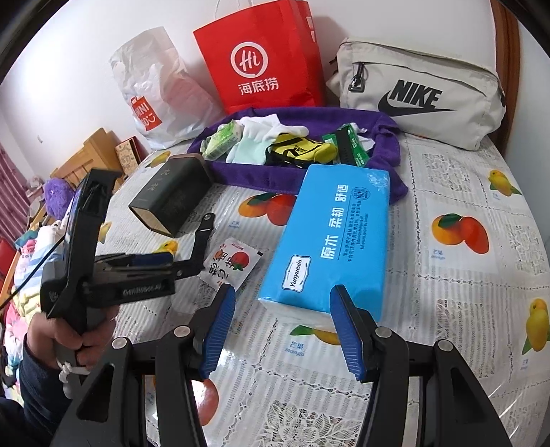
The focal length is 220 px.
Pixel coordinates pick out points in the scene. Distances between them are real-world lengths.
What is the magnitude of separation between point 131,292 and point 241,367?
0.114 meters

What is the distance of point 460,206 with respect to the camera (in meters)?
0.210

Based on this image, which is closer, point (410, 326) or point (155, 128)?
point (410, 326)

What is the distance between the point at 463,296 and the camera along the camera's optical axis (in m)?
0.146

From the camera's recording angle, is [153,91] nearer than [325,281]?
No

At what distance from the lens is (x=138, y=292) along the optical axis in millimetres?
141

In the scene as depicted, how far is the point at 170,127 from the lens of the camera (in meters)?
0.463

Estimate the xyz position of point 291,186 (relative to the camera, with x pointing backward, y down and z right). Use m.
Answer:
(-0.285, -0.048, 0.022)

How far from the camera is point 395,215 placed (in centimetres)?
22.9

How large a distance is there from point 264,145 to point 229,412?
34.6 centimetres

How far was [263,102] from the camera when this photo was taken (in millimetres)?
436

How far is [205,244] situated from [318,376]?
19.8 centimetres

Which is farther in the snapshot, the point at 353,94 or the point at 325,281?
the point at 353,94

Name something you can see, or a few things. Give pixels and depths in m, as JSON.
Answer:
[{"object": "fruit-print tablecloth", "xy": [457, 294], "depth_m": 0.150}, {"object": "green tissue pack", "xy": [223, 138], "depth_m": 0.347}, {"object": "blue tissue pack", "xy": [332, 240], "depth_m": 0.161}, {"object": "beige Nike pouch", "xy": [421, 93], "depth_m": 0.264}, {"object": "black strap", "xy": [346, 149], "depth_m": 0.303}, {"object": "dark green tin", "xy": [171, 197], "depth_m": 0.281}]

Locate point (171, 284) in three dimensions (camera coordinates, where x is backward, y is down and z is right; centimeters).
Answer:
(-16.7, 5.1, -8.8)

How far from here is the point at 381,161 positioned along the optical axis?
0.771 ft

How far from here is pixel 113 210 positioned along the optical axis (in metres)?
0.423

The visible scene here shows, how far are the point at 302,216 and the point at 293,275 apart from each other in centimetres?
5.6
